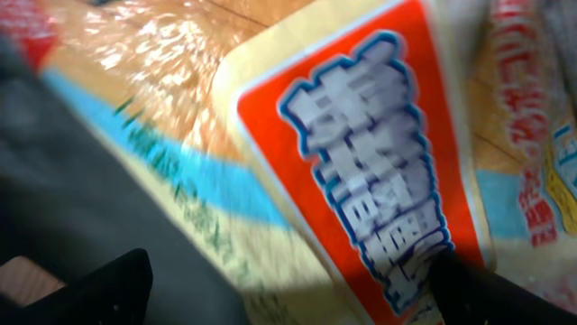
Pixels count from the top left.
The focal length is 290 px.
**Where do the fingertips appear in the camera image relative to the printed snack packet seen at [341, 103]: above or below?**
Below.

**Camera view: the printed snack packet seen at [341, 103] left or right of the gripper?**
Right.

